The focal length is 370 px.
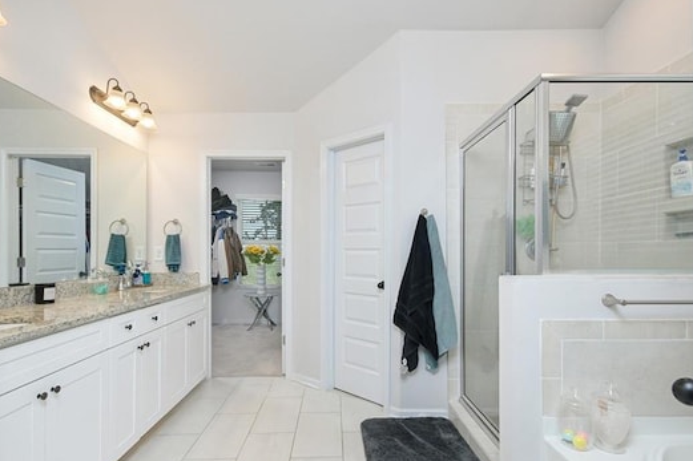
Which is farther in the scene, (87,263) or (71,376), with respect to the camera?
(87,263)

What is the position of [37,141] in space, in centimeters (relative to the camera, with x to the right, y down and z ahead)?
(-180, -51, 221)

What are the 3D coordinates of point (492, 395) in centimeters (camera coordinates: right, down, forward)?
(82, 93, 201)

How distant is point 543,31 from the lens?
2707mm

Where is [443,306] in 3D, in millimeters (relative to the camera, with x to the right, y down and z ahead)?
(643, 507, 2412)

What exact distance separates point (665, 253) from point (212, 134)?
3413 millimetres

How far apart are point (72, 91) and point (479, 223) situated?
2838mm

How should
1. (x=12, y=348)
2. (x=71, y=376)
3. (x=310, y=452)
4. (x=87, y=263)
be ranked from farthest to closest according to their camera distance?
(x=87, y=263) > (x=310, y=452) > (x=71, y=376) > (x=12, y=348)

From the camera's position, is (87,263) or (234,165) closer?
(87,263)

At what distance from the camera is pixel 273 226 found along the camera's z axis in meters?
5.90

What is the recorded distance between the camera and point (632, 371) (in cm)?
141

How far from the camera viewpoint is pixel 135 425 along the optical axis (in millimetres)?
2000

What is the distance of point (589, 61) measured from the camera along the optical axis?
272 centimetres

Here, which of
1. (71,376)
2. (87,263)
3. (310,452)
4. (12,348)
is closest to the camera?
(12,348)

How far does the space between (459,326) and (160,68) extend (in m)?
3.04

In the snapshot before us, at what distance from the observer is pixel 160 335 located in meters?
2.40

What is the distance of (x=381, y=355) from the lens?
271 cm

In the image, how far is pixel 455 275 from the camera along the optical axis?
2.56 m

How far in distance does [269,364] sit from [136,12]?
314cm

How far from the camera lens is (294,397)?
2.88 metres

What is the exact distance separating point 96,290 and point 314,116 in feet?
7.07

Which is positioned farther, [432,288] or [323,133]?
[323,133]

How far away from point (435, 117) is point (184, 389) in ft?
8.81
